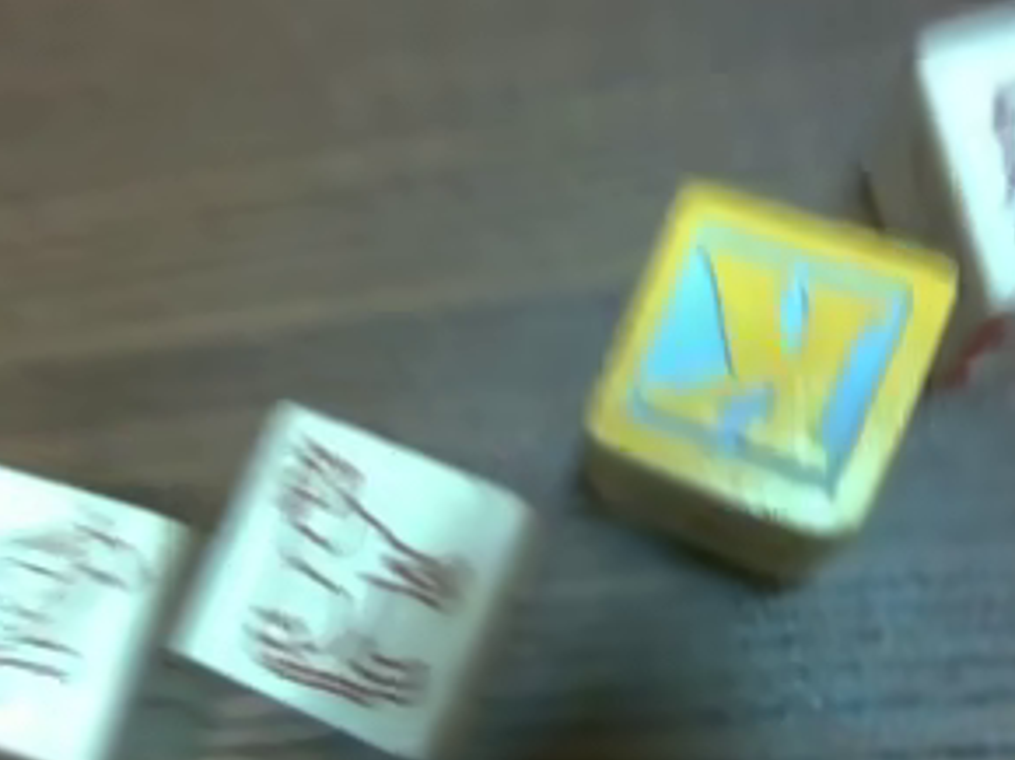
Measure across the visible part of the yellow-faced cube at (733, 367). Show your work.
Real size ≈ 3.0 cm
Endpoints: (624, 321), (902, 438)
Size in pixels = √((902 − 624)² + (438 − 321)²) = 302 px
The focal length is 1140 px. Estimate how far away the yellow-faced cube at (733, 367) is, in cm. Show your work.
Distance = focal length × real size ÷ size in pixels = 1140 × 3.0 ÷ 302 = 11.3 cm
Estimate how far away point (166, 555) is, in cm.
12.7
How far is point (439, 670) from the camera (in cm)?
11.7
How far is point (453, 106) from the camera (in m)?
0.162
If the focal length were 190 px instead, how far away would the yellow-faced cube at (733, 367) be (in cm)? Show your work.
Distance = focal length × real size ÷ size in pixels = 190 × 3.0 ÷ 302 = 1.9 cm
